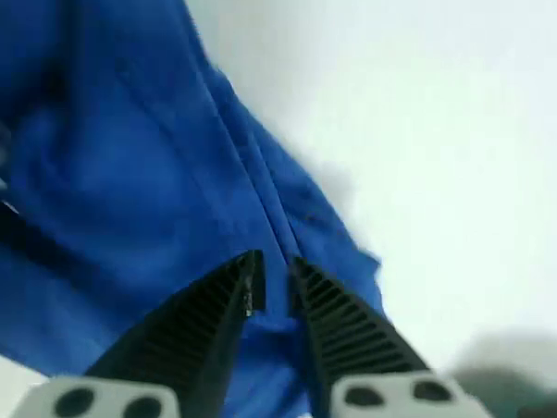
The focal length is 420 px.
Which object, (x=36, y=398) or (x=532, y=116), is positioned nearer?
(x=36, y=398)

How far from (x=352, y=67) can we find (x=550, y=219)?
0.12 meters

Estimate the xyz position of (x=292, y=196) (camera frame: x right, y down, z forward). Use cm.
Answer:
(0.6, -0.5, 16.6)

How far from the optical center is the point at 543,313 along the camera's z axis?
201 millimetres

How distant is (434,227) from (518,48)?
80mm

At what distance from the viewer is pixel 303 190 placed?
0.17 meters

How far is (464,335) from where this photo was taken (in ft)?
0.66

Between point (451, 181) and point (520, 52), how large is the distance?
0.06 metres

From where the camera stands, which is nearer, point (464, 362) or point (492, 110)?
point (492, 110)

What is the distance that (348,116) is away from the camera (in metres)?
0.17

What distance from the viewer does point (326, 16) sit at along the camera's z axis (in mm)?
155

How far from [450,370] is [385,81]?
0.467ft

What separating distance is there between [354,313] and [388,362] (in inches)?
0.67

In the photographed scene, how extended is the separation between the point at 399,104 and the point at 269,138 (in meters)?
0.05

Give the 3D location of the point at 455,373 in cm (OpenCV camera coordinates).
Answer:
(8.7, 8.1, 20.5)

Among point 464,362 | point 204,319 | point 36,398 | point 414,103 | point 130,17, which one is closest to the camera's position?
point 36,398

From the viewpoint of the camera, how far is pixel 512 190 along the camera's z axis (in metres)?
0.18

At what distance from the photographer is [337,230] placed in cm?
17.3

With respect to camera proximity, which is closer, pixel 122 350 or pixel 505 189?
pixel 122 350

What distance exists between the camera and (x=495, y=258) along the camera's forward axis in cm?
19.1

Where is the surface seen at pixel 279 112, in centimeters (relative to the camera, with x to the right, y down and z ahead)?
(0.1, -3.8, 16.3)

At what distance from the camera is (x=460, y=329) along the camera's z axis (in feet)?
0.65

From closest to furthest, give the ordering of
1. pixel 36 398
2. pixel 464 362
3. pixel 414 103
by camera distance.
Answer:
1. pixel 36 398
2. pixel 414 103
3. pixel 464 362
